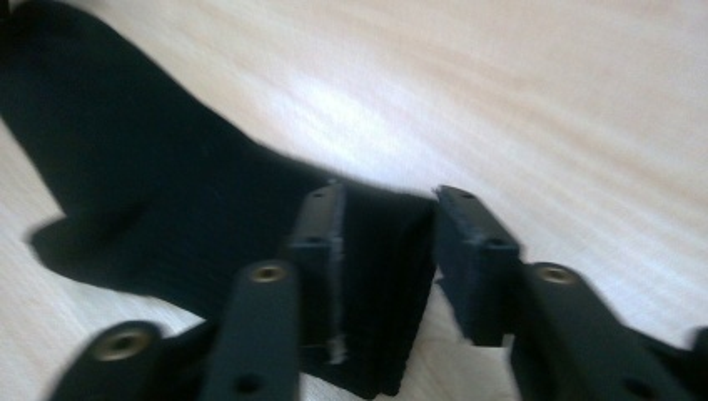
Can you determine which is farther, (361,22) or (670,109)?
(361,22)

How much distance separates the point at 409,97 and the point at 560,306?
0.139 meters

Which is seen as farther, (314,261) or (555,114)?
(555,114)

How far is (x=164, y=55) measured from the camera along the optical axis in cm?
21.0

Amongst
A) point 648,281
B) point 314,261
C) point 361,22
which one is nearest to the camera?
point 314,261

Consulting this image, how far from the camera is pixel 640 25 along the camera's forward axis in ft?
0.619

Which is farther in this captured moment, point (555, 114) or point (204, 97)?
point (204, 97)

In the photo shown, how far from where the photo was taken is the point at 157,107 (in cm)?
18.7

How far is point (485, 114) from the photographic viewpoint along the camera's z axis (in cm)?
17.3

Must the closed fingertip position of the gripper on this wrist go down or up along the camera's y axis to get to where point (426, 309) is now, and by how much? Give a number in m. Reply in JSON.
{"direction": "down", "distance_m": 0.031}

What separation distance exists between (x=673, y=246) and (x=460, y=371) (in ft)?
0.318

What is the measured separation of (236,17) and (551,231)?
208 mm

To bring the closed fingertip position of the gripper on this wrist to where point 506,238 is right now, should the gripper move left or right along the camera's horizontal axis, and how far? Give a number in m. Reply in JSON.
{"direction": "right", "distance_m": 0.023}

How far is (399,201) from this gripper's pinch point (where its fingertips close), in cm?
3.7

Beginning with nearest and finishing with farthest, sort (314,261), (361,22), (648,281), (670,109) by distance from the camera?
(314,261)
(648,281)
(670,109)
(361,22)

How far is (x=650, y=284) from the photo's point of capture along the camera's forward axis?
134mm

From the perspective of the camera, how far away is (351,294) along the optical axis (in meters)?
0.121

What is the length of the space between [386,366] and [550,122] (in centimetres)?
13.3

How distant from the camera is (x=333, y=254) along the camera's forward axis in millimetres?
75

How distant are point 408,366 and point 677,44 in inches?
8.13

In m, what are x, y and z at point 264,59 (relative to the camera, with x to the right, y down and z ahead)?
(-0.049, -0.078, 0.201)

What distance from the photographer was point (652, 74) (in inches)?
6.88

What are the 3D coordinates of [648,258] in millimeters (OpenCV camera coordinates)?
(113, 22, 138)

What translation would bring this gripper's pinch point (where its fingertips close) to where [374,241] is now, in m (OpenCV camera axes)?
(-0.001, 0.009, 0.022)

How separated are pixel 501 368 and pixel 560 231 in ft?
0.194

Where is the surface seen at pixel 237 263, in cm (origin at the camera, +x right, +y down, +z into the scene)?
(-4.4, 2.4, 13.8)

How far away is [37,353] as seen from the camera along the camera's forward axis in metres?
0.141
